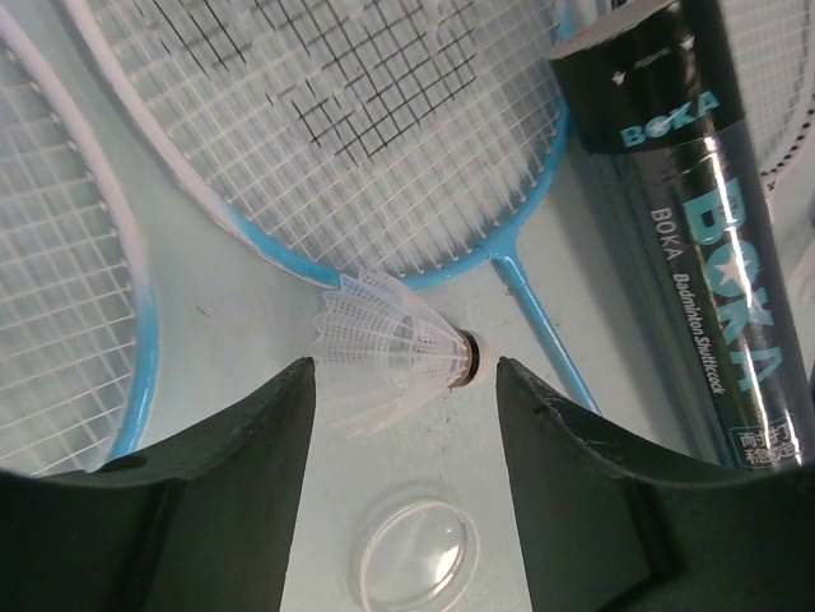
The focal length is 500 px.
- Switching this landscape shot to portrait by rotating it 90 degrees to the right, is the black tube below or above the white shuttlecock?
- Below
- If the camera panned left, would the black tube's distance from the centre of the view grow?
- Yes
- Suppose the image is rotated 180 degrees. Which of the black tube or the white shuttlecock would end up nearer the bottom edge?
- The black tube
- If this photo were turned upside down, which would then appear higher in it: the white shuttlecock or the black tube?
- The white shuttlecock
